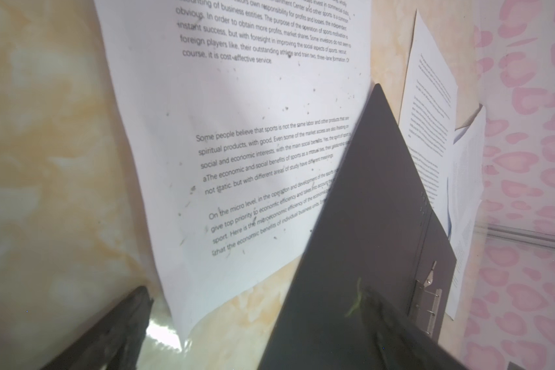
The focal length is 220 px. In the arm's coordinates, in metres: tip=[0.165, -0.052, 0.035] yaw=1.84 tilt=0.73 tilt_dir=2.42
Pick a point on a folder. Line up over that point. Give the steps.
Folder: pixel (378, 243)
Where the gripper would land: (216, 270)
Error right in the image ≈ 0.190 m
Error up in the image ≈ -0.031 m (measured in the arm's xy plane; from this camera angle, the point appears above the landing spot)
Image right, in the arm's axes = (cos(yaw), sin(yaw)) = (cos(1.84), sin(1.84)) = (-0.266, 0.964)
Image up, in the arm's axes = (-sin(yaw), cos(yaw)) = (-0.964, -0.266)
Move = error right · image right + error up · image up = 0.190 · (-0.266, 0.964) + (-0.031) · (-0.964, -0.266) = (-0.021, 0.191) m
New position = tip + move = (0.165, -0.052) + (-0.021, 0.191) = (0.144, 0.139) m
Length of the move = √((-0.021)² + 0.191²) = 0.192 m
Lined up before the move (within 0.02 m)? 0.192 ≥ 0.02, so no
